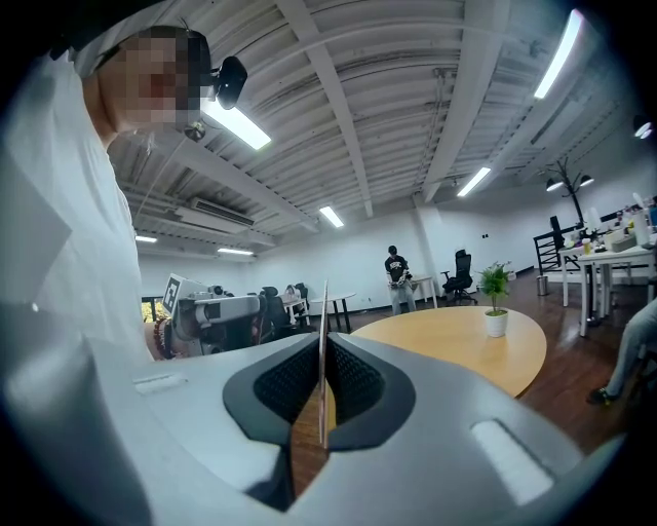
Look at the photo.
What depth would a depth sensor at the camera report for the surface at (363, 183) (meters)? About 2.75 m.
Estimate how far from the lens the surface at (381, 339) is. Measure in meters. About 0.82 m.
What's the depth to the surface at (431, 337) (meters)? About 0.68 m.
